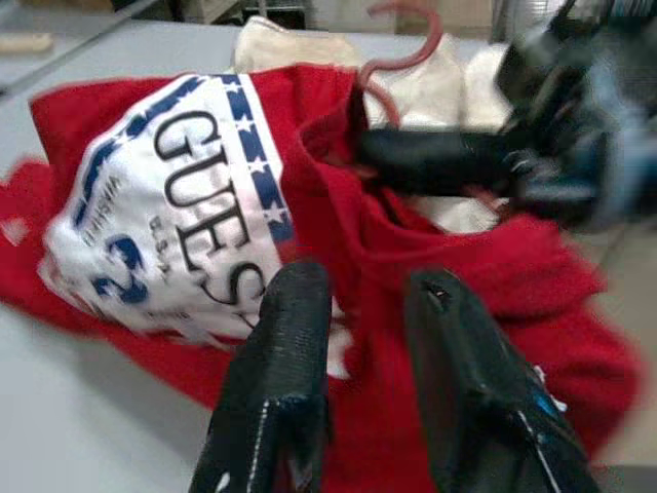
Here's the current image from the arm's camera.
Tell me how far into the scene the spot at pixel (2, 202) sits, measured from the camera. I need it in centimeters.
Approximately 37.7 cm.
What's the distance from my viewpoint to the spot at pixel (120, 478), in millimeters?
That's 243 mm.
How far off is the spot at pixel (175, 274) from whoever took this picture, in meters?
0.224 m, roughly.
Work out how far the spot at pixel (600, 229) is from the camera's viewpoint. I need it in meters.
0.191 m or so.
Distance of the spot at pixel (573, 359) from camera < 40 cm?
Yep.
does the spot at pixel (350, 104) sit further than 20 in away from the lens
Nope.
